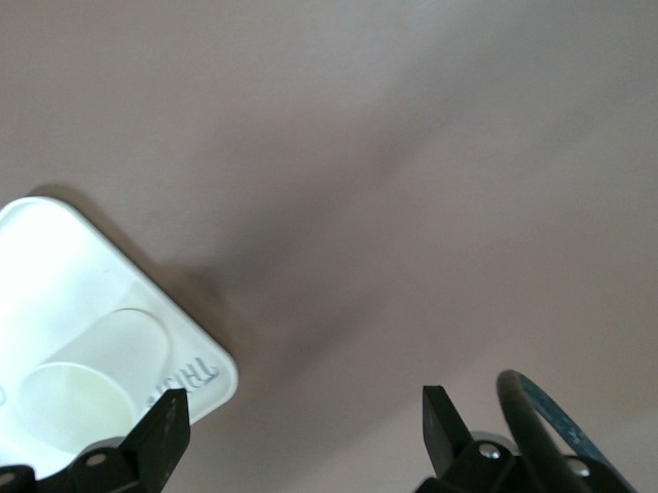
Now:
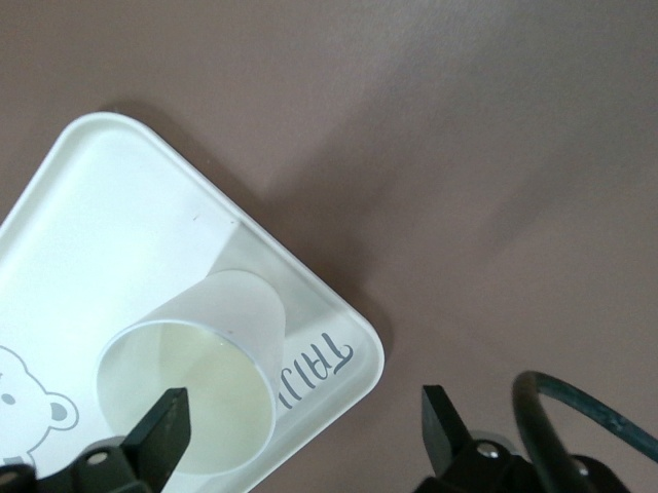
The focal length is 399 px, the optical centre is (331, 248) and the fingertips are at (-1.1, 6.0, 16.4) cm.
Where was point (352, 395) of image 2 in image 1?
[212, 403]
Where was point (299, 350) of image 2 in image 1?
[179, 366]
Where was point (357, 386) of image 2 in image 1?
[219, 395]
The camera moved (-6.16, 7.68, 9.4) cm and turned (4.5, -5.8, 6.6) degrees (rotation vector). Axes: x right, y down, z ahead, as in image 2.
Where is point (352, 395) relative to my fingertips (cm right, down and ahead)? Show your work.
In image 1: (212, 403)
Lens distortion: small
With the camera's turn undone = (212, 403) rotated by (-4.5, 5.8, -6.6) degrees = (272, 447)
Parallax in x = 272 - 352 = -80 px
Pixels from centre = 272 - 331 = -59 px
Depth = (focal length · move right - pixels from centre · move ahead) / parallax = (399 · (-6.16) - (-59) · 9.4) / (-80) = (-2457.84 - (-554.6)) / (-80) = -1903.24 / (-80) = 23.8 cm
Right of the camera = (x - centre x) · depth / focal length = (352 - 331) · 23.8 / 399 = 1.3 cm
Down from the camera = (y - centre y) · depth / focal length = (395 - 248) · 23.8 / 399 = 8.8 cm
From the fingertips = (right, down, depth) - fingertips = (1.3, 8.8, 23.8) - (-1.1, 6.0, 16.4) = (2.4, 2.8, 7.4) cm
Would the fingertips close on that exact spot? no
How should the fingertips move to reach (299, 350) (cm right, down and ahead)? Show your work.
In image 1: (179, 366)
Lens distortion: small
With the camera's turn undone = (179, 366) rotated by (-4.5, 5.8, -6.6) degrees = (236, 411)
Parallax in x = 236 - 299 = -63 px
Pixels from centre = 236 - 331 = -95 px
Depth = (focal length · move right - pixels from centre · move ahead) / parallax = (399 · (-6.16) - (-95) · 9.4) / (-63) = (-2457.84 - (-893)) / (-63) = -1564.84 / (-63) = 24.8 cm
Right of the camera = (x - centre x) · depth / focal length = (299 - 331) · 24.8 / 399 = -2.0 cm
Down from the camera = (y - centre y) · depth / focal length = (350 - 248) · 24.8 / 399 = 6.3 cm
From the fingertips = (right, down, depth) - fingertips = (-2.0, 6.3, 24.8) - (-1.1, 6.0, 16.4) = (-0.9, 0.3, 8.4) cm
Would the fingertips close on that exact spot? no
